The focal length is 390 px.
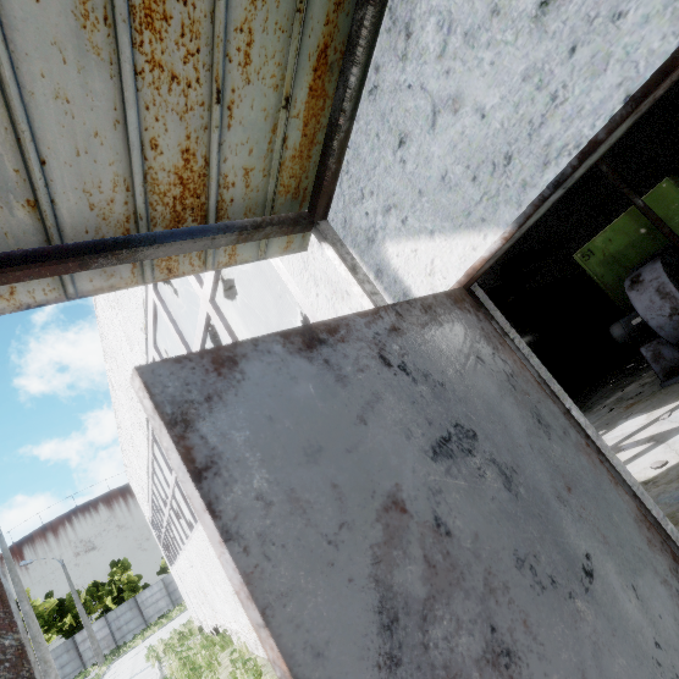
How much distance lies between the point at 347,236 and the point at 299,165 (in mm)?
376

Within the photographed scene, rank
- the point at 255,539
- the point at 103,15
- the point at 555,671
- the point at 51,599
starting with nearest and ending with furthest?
the point at 255,539
the point at 555,671
the point at 103,15
the point at 51,599

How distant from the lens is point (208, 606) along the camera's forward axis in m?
11.3

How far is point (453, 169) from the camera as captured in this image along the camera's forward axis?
1356mm

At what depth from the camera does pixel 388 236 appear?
167 cm

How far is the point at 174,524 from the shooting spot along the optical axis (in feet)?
37.9

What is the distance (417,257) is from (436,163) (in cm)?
35

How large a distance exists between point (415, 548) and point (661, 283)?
7758 millimetres

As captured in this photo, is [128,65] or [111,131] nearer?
[128,65]

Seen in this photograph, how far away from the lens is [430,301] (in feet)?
4.19

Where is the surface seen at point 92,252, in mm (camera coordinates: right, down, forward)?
(-796, -278, 1301)

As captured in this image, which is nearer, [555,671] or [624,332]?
[555,671]

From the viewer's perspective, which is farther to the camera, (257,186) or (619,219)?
(619,219)

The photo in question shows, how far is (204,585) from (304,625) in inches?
478

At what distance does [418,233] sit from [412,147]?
0.31m

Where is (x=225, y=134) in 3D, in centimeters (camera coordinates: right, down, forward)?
(-38, -69, 137)

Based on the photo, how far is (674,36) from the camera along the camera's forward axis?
864 mm

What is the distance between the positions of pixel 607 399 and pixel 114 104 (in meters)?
10.0

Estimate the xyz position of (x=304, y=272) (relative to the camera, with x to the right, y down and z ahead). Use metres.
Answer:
(-0.19, -0.37, 2.23)

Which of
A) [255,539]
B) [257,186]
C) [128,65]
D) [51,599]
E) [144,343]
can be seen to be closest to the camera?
[255,539]

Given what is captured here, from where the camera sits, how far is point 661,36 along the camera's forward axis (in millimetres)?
880

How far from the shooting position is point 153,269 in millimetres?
1573

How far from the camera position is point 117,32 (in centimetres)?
102
